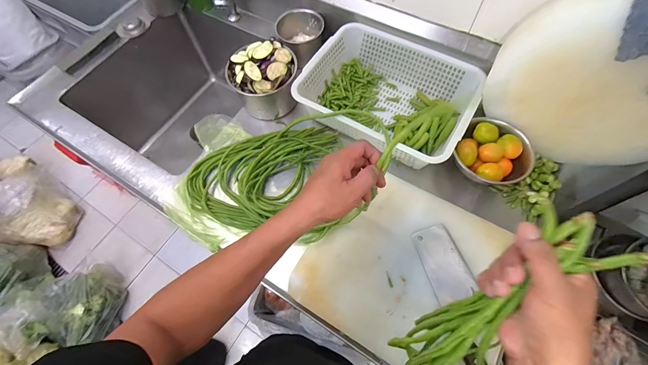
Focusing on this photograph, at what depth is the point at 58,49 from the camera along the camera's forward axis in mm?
1815

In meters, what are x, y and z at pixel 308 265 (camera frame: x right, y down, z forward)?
(-0.032, 0.170, 0.605)

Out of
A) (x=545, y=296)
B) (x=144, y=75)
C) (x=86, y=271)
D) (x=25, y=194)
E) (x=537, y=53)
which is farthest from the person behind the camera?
(x=25, y=194)

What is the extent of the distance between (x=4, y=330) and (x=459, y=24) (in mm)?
1698

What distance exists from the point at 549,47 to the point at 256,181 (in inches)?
25.18

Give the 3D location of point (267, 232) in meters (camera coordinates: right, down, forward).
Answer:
(-0.071, 0.062, 0.370)

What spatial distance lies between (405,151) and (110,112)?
3.265 feet

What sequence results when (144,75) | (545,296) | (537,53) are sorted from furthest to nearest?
(144,75)
(537,53)
(545,296)

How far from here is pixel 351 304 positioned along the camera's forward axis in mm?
581

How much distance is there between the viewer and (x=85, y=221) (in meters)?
1.565

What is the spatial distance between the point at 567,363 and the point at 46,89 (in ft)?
4.089

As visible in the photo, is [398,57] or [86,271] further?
[86,271]

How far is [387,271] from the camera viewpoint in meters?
0.599

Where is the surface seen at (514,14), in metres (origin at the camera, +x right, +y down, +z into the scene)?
(0.392, -0.345, 0.605)

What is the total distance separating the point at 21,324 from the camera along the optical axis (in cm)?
104.7

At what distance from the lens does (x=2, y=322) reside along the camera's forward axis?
1.031 metres

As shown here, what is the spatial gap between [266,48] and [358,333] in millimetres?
665

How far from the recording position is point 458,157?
2.148 ft

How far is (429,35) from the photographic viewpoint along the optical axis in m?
0.768

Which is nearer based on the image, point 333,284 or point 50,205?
point 333,284

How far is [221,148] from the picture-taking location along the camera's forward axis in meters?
0.740

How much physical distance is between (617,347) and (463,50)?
2.356 ft

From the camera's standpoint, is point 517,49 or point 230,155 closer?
point 517,49
